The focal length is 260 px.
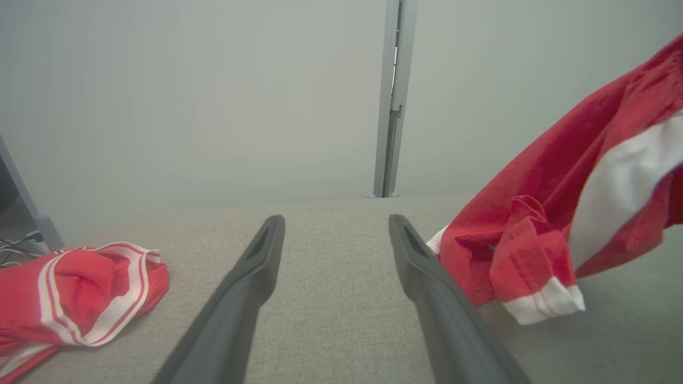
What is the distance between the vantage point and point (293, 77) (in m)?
0.635

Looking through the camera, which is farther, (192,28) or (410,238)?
(192,28)

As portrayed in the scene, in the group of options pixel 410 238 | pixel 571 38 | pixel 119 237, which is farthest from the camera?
pixel 571 38

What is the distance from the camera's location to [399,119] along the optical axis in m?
0.719

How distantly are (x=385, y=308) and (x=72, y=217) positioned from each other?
877mm

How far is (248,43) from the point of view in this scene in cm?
59.1

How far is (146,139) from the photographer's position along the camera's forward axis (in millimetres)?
634

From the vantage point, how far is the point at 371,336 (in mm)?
223

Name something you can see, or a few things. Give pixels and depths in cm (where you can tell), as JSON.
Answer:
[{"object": "jersey", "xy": [74, 298], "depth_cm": 21.6}, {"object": "shorts", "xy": [561, 213]}]

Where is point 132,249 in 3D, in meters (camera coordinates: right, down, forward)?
(-0.237, 0.071, 0.293)

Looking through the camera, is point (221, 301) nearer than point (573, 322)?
Yes

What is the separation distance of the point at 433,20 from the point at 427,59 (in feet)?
0.290

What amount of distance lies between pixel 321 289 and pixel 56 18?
772 mm

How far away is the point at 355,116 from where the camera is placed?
27.38 inches

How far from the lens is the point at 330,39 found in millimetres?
616

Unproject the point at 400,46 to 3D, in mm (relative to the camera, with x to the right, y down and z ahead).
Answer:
(146, -346, 648)

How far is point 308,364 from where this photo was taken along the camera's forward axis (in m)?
0.201

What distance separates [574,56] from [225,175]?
1020 mm
